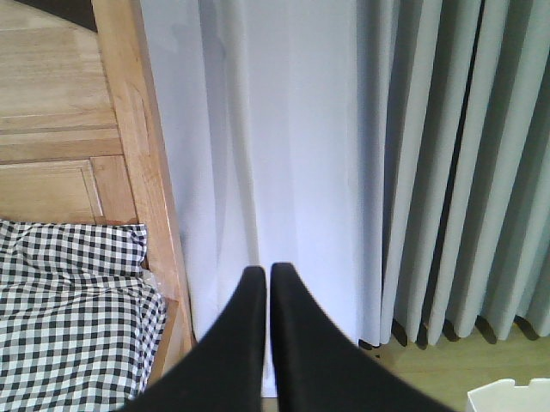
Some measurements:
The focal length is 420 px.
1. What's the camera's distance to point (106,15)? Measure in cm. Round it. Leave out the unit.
67
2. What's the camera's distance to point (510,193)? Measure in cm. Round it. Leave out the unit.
114
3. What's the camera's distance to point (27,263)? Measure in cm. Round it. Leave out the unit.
78
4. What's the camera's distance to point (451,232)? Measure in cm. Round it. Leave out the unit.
109
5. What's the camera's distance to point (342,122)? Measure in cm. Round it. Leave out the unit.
88
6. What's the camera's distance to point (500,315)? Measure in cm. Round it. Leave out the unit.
126
